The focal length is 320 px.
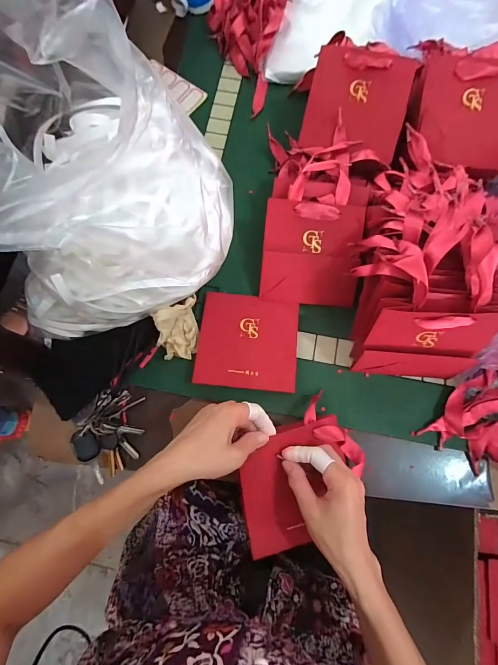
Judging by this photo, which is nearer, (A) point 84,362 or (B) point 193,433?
(B) point 193,433

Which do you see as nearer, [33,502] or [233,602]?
[233,602]

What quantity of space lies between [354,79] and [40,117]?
1.367 ft

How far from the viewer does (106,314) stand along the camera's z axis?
380mm

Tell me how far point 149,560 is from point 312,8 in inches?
38.52

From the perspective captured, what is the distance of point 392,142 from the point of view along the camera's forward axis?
1.558 ft

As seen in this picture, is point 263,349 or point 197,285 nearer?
point 197,285

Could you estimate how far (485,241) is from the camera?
1.125 ft

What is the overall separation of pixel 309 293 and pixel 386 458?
0.249 meters

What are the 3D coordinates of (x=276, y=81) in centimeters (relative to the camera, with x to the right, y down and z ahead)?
(4.8, -44.6, 58.3)

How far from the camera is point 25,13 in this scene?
0.212 m

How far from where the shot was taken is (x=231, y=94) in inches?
23.07

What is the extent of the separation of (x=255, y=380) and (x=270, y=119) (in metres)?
0.465

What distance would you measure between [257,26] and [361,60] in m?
0.254

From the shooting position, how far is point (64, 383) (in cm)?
44.4

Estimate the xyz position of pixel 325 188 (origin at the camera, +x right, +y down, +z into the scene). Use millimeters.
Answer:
(112, -209, 469)

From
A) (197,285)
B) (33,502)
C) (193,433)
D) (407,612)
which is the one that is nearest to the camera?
(193,433)

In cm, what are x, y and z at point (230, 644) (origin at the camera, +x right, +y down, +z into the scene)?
(-1.7, 28.5, 28.0)

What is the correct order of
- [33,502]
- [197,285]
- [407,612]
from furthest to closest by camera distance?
[33,502] → [407,612] → [197,285]

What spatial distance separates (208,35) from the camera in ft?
2.003

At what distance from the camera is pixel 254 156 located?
550mm

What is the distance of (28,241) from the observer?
0.248m

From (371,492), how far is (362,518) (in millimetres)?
99
